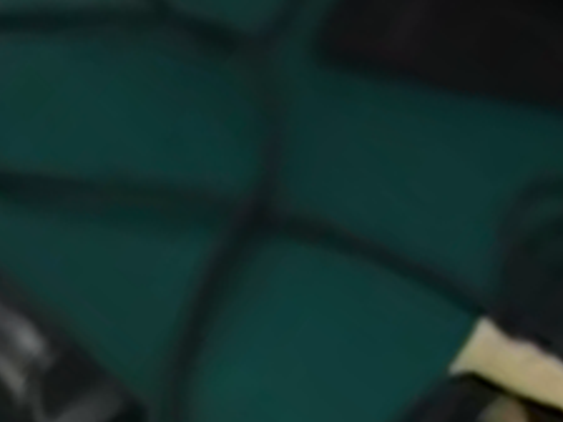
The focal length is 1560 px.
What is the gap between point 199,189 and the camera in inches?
19.65

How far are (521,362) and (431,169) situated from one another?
0.313ft

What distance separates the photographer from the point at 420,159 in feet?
1.637

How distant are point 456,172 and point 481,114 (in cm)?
4.3

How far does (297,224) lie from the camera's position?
0.488 metres

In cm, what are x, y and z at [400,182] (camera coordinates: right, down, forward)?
(3.8, -0.9, 49.2)

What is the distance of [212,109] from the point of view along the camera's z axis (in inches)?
20.52

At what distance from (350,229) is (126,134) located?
0.281ft

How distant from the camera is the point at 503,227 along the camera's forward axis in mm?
478

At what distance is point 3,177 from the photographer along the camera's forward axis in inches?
20.24

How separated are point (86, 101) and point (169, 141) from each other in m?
0.042

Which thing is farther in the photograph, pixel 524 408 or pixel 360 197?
pixel 360 197

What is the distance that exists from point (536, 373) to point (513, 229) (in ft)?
0.225

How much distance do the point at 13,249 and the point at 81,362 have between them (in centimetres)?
11.5

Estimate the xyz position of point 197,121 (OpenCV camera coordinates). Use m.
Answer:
(-0.027, -0.029, 0.517)

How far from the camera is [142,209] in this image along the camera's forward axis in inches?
19.66

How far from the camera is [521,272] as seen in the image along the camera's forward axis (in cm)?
46.3

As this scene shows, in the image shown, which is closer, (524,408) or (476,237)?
(524,408)

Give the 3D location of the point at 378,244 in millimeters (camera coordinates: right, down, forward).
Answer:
(30, 10, 482)

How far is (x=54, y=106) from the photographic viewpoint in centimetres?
53.7
